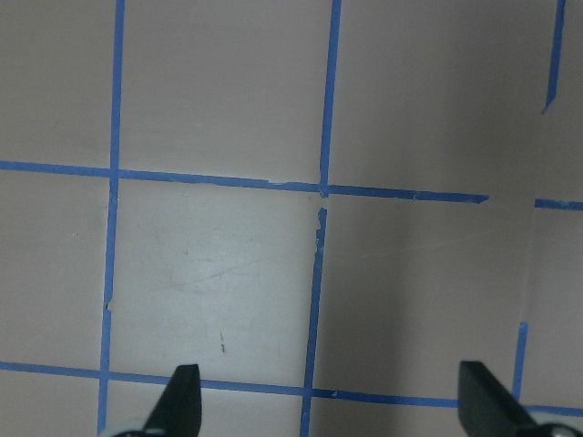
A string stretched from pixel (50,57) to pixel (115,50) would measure 0.075 metres.
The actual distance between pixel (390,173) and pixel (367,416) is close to 0.283 metres.
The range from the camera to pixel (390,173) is 0.473 metres.
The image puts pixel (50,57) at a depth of 0.474 metres.
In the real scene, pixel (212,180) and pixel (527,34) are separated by 0.382 metres, point to point.
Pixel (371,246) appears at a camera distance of 0.479 metres.
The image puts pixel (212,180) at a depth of 0.479 metres.
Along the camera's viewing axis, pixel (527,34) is 0.459 metres out.
